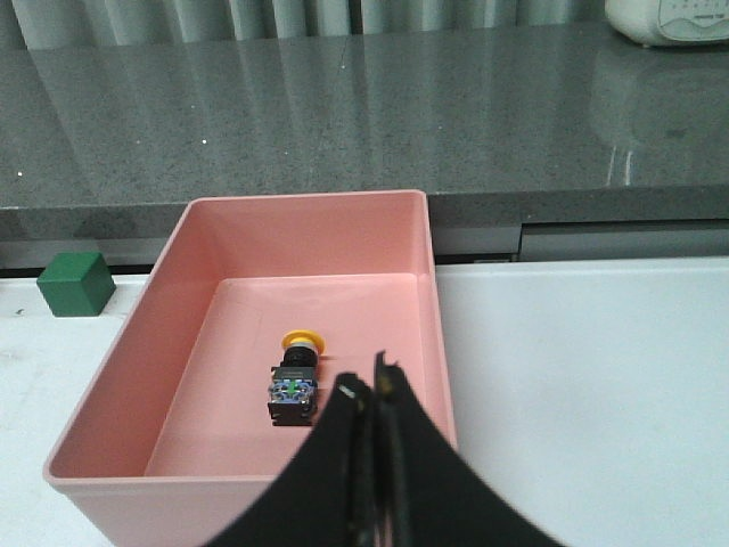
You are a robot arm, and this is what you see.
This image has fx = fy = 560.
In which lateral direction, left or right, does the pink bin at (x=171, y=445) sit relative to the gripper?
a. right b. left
b. left
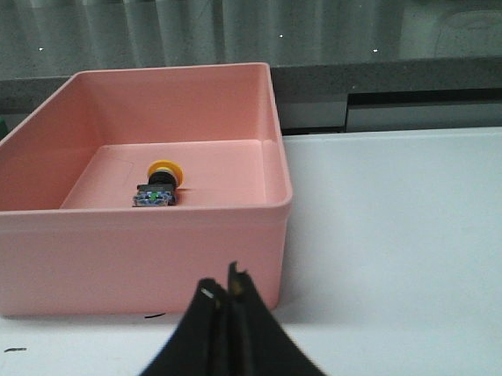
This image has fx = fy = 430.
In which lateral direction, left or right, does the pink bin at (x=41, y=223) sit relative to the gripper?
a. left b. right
a. left
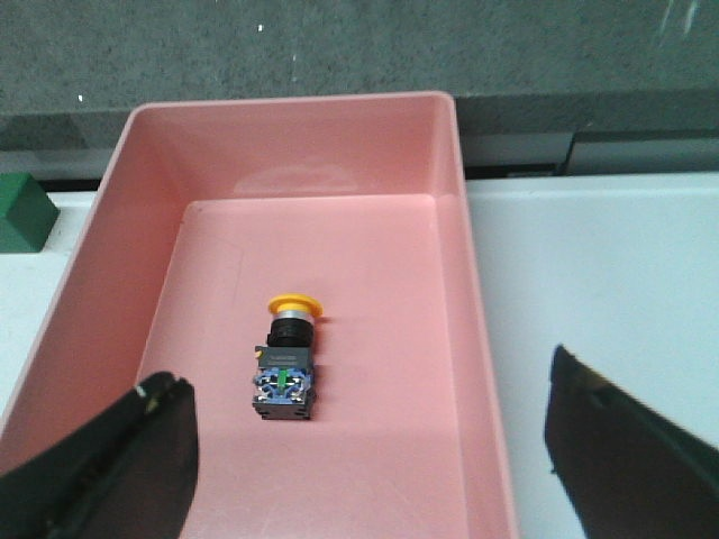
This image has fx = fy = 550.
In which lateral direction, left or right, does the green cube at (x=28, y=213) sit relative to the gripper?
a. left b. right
a. left
